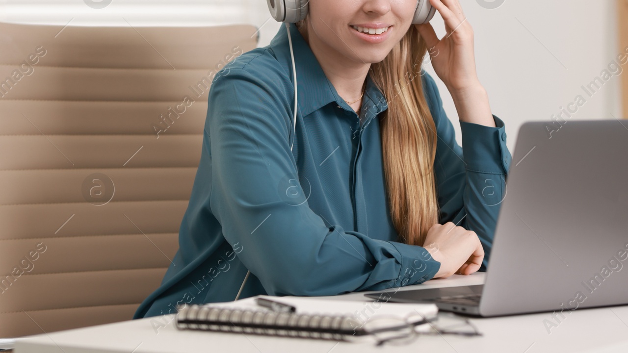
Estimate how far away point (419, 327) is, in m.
3.035
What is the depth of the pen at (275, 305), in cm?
307.4
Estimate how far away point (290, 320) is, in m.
3.045
